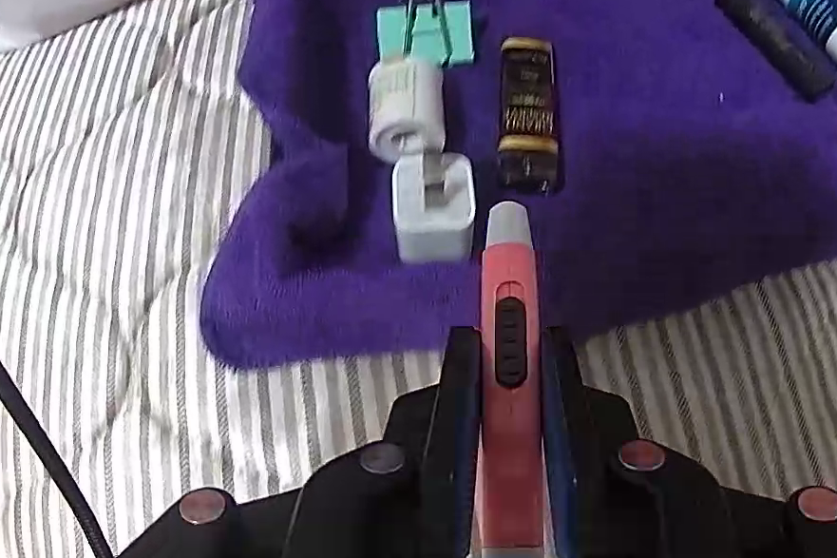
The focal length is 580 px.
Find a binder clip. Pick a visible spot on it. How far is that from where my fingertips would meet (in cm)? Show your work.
Where the fingertips would meet: at (504, 345), depth ≈ 13.1 cm
Binder clip: at (433, 30), depth ≈ 24.5 cm
Ahead = object depth - fingertip depth = 24.5 - 13.1 = 11.4 cm
Right of the fingertips ≈ -3.1 cm
Down from the fingertips ≈ -10.5 cm
Total distance = √(ahead² + right² + down²) = √(11.4² + (-3.1)² + (-10.5)²) = 15.8 cm
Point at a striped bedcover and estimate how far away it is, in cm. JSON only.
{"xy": [85, 167], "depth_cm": 21.2}
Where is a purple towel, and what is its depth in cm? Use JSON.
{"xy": [703, 181], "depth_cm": 23.4}
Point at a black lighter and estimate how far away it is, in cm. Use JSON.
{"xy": [528, 86], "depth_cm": 23.7}
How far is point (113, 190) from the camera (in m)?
0.21
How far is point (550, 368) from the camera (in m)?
0.10
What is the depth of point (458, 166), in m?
0.19
